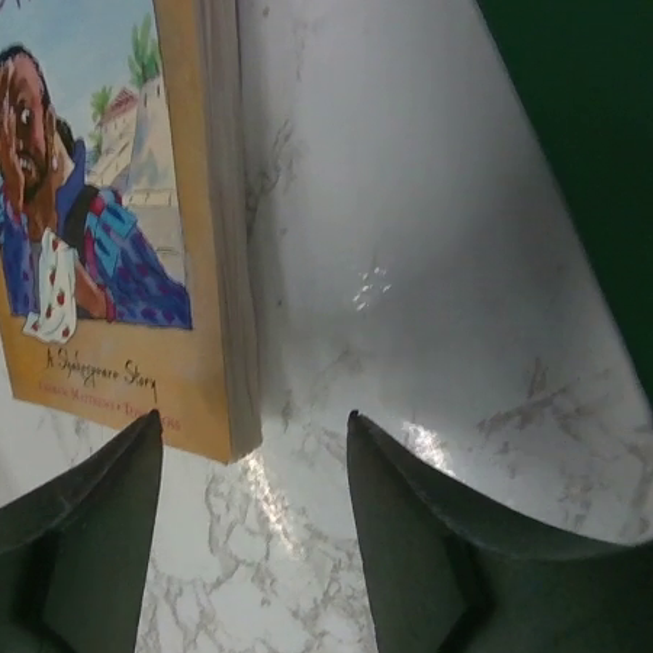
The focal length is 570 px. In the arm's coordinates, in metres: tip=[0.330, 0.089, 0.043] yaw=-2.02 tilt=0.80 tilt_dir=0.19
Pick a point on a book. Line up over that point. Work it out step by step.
Book: pixel (100, 138)
Spot straight below the gripper: (304, 397)
Gap right in the image: about -0.060 m
Gap up in the image: about 0.076 m
Image right, in the arm's axes = (cos(yaw), sin(yaw)) = (cos(-2.02), sin(-2.02)) = (-0.434, -0.901)
Image up, in the arm's axes = (-sin(yaw), cos(yaw)) = (0.901, -0.434)
Move = gap right * image right + gap up * image up = -0.060 * (-0.434, -0.901) + 0.076 * (0.901, -0.434) = (0.095, 0.021) m
Goal = tip + move = (0.330, 0.089) + (0.095, 0.021) = (0.425, 0.110) m
Length of the move = sqrt(0.095^2 + 0.021^2) = 0.097 m
Lined up before the move (within 0.02 m)? 0.097 >= 0.02, so no
